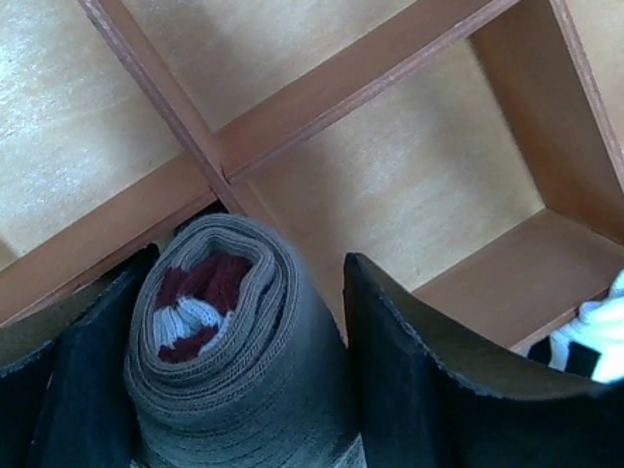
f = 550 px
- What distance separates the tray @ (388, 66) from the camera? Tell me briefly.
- In this image, the depth of the tray @ (388, 66) is roughly 138 millimeters.
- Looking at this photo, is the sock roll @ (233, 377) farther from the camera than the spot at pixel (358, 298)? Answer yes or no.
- no
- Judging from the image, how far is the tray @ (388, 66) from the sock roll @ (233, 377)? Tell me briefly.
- The distance of the tray @ (388, 66) from the sock roll @ (233, 377) is about 84 millimeters.
